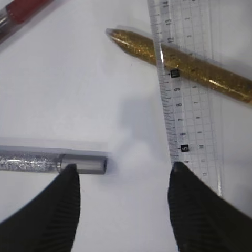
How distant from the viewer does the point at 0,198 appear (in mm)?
204

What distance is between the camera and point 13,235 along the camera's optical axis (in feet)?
0.215

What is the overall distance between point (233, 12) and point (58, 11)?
0.112 m

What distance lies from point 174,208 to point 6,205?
150 mm

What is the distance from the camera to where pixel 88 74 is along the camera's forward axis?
17.6cm

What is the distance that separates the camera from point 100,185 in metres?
0.190

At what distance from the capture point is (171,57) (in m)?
0.157

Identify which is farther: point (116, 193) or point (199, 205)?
point (116, 193)

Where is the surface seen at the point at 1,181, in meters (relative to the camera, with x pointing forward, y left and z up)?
(0.201, 0.095, -0.042)

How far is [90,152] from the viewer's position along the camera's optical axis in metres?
0.186

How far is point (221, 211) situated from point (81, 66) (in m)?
0.131

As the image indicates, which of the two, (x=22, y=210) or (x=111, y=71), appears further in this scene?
(x=111, y=71)

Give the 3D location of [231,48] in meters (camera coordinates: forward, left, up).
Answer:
(0.161, -0.066, 0.049)

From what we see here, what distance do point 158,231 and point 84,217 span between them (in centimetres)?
5.6

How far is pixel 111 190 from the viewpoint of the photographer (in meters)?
0.190

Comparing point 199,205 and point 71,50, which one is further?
point 71,50

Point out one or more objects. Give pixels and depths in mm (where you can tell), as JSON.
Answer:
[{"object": "clear ruler", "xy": [187, 89]}, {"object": "gold glitter glue pen", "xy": [187, 68], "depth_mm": 157}]

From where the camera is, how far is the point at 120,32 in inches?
6.26
